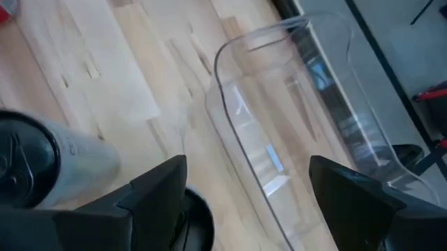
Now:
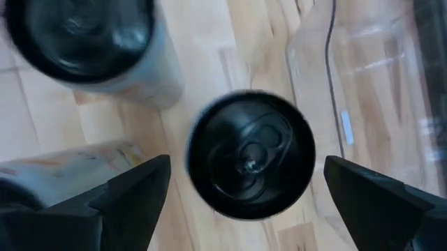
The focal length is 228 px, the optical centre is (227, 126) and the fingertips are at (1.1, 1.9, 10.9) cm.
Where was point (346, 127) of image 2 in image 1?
[274, 157]
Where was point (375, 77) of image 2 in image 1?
[285, 109]
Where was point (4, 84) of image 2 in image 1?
out of view
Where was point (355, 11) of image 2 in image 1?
[255, 62]
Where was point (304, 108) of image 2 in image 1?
[234, 150]
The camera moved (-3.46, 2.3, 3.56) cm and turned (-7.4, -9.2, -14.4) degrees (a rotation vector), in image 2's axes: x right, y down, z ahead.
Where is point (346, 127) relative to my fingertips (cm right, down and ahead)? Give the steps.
Same point in image 1: (274, 157)
Lens distortion: small
Corrected for the turn = (274, 157) rotated by (7.4, 9.2, 14.4) degrees = (307, 144)
Parallax in x = 307 - 346 = -39 px
Pixels from centre = 307 - 227 = 80 px
Depth = (focal length × move right - pixels from centre × move ahead) / parallax = (228 × (-3.46) - 80 × 3.56) / (-39) = (-788.88 - 284.8) / (-39) = -1073.68 / (-39) = 27.5 cm
Right of the camera ≈ 14.6 cm
Down from the camera ≈ 0.1 cm
Offset = (right, down, depth) - fingertips = (14.6, 0.1, 27.5) - (1.1, 1.9, 10.9) = (13.5, -1.8, 16.6) cm
Between the fingers? no
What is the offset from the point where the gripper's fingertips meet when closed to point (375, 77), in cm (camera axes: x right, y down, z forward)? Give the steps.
Same point in image 1: (285, 109)
Lens distortion: small
Corrected for the turn = (285, 109) rotated by (7.4, 9.2, 14.4) degrees = (333, 98)
Parallax in x = 333 - 375 = -42 px
Pixels from centre = 333 - 227 = 106 px
Depth = (focal length × move right - pixels from centre × move ahead) / parallax = (228 × (-3.46) - 106 × 3.56) / (-42) = (-788.88 - 377.36) / (-42) = -1166.24 / (-42) = 27.8 cm
Right of the camera ≈ 18.3 cm
Down from the camera ≈ -6.2 cm
Offset = (right, down, depth) - fingertips = (18.3, -6.2, 27.8) - (1.1, 1.9, 10.9) = (17.2, -8.1, 16.9) cm
Between the fingers? no
